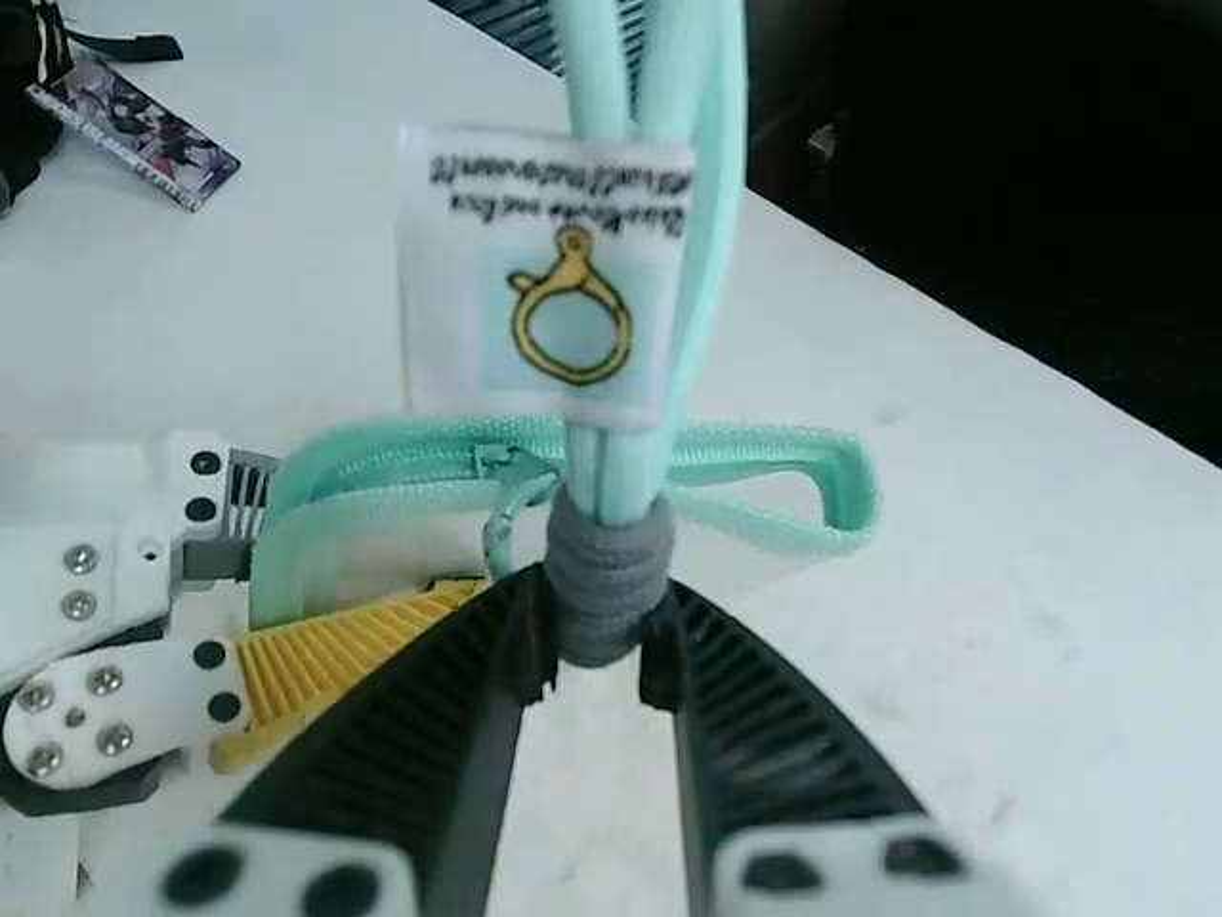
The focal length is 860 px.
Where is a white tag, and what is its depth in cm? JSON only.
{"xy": [545, 277], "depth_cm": 9.3}
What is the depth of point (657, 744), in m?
0.35
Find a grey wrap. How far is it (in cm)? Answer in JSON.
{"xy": [606, 564], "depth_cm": 12.1}
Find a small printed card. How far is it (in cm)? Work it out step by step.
Position in the image: (144, 125)
Edge pixels: (114, 156), (154, 100)
Apparent size = sqrt((154 - 114)**2 + (156 - 100)**2) = 69 px
Real size ~ 3.8 cm
Depth = focal length * real size / apparent size = 860 * 3.8 / 69 = 47.4 cm
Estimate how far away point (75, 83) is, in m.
0.45
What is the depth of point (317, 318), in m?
0.44
